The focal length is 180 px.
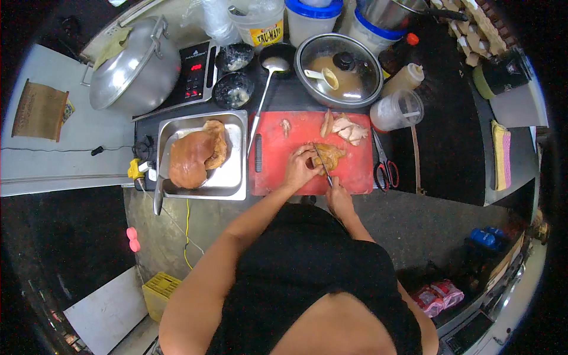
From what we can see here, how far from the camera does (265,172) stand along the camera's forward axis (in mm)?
550

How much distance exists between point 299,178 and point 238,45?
51.7cm

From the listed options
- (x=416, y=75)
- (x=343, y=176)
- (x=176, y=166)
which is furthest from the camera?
(x=343, y=176)

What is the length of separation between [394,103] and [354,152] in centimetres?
20.9

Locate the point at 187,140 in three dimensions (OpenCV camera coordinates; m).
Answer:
(-0.266, -0.125, 0.476)

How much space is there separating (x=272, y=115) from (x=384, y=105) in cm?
33.9

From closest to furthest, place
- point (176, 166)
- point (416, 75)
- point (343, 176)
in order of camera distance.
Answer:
point (416, 75) → point (176, 166) → point (343, 176)

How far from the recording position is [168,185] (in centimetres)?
52.9

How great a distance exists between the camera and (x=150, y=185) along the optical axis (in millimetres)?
569

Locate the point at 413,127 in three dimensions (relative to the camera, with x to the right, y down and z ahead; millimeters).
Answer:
(422, -173, 434)

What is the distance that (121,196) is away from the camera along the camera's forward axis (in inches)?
54.98

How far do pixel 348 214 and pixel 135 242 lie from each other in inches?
80.70

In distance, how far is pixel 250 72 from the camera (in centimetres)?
48.5

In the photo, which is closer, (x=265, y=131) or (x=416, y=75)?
(x=416, y=75)

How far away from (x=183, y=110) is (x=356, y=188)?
2.053ft

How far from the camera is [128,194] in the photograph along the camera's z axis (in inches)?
55.78

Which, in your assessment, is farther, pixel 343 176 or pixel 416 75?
pixel 343 176

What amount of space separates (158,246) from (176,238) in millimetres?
288

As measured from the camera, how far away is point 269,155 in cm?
54.7

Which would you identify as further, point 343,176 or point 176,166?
point 343,176

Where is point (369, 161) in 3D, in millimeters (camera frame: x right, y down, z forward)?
(297, -69, 535)

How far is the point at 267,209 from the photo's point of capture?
410 millimetres

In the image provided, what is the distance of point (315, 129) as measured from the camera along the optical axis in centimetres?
53.8
